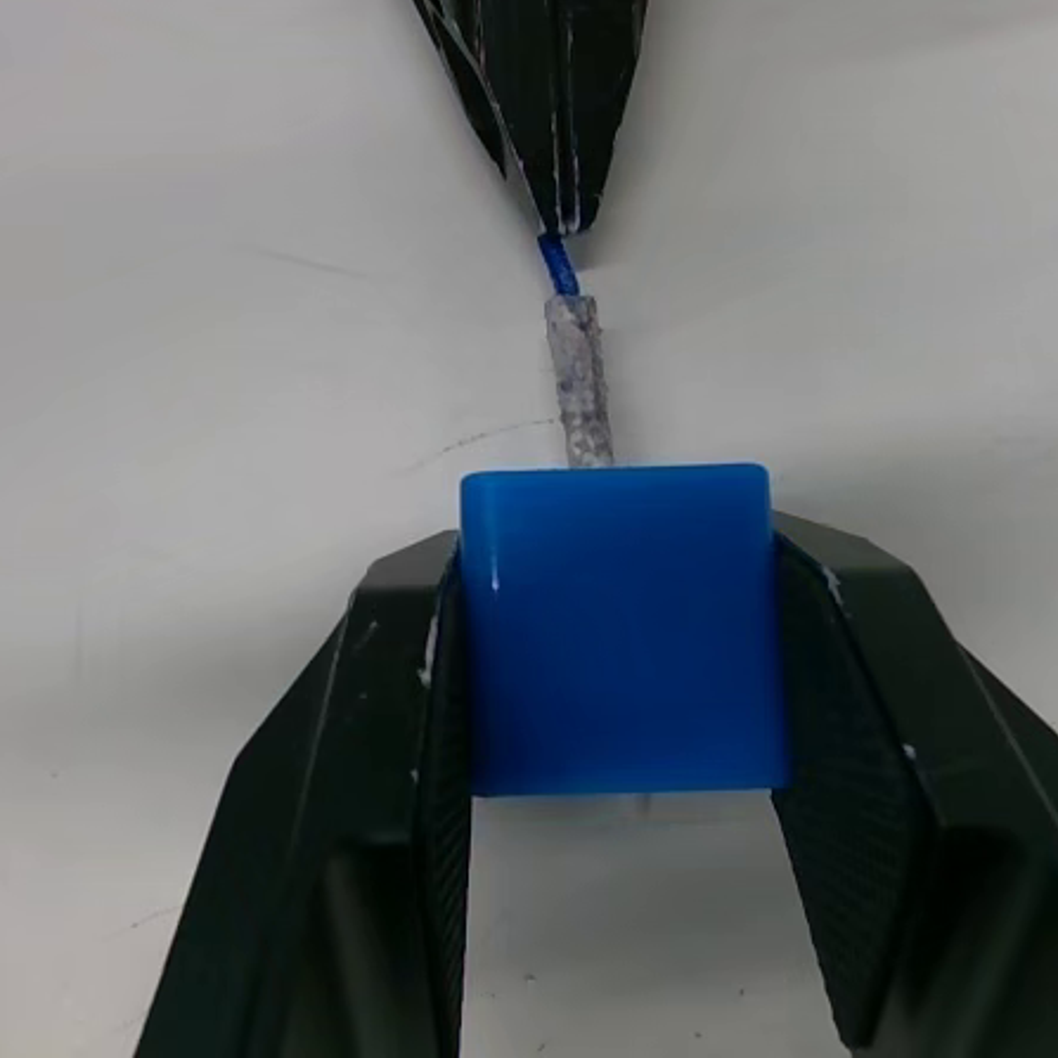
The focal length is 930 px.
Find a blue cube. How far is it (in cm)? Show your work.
Position in the image: (621, 607)
Opposite edges: (614, 469), (630, 791)
Apparent size = √((630 - 614)² + (791 - 469)²) = 322 px
Actual size ≈ 2.8 cm
Distance from the camera = focal length × actual size / apparent size = 930 × 2.8 / 322 = 8.1 cm
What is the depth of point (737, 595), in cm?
8.2
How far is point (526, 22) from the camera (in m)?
0.10
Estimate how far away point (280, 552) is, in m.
0.11
